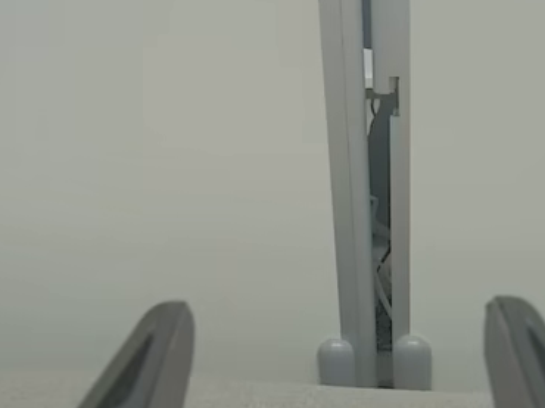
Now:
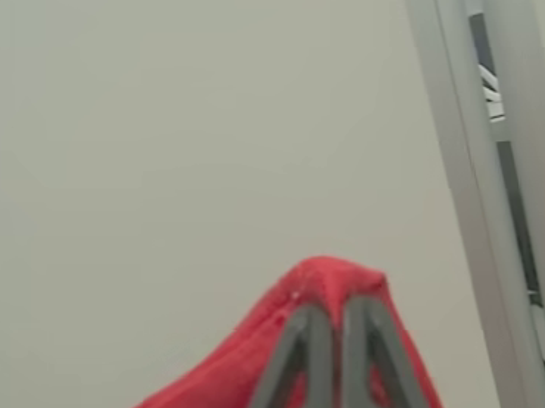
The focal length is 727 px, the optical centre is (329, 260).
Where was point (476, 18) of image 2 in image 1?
out of view
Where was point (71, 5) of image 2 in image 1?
out of view
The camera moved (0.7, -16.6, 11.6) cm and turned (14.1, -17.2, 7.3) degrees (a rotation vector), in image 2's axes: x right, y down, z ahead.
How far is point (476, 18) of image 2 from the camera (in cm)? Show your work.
Match in image 1: out of view, so can't triangulate
Depth: about 47.4 cm
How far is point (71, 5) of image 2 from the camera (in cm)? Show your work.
Match in image 1: out of view, so can't triangulate
Depth: about 57.7 cm
